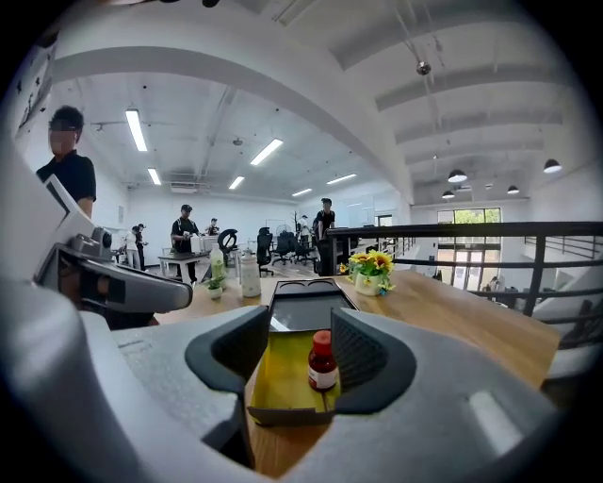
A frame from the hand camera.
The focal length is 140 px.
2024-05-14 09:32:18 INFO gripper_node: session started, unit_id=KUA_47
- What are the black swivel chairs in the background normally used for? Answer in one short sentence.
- They are normally used for sitting on, such as while working at a desk.
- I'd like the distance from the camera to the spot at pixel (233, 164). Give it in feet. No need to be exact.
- 14 ft.
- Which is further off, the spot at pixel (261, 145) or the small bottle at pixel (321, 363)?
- The spot at pixel (261, 145).
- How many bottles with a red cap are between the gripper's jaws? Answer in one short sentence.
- There is one bottle with a red cap.
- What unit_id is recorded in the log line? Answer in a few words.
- KUA_47
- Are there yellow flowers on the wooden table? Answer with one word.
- Yes
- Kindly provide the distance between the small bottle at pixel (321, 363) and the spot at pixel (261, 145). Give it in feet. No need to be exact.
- 14 ft.
